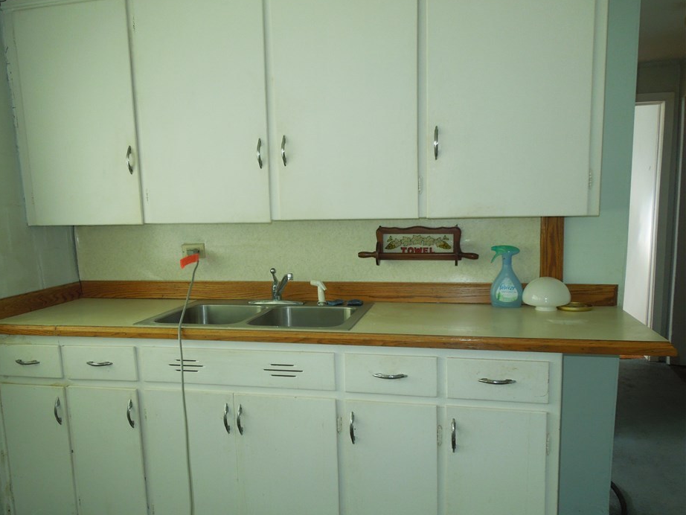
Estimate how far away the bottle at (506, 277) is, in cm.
222.9
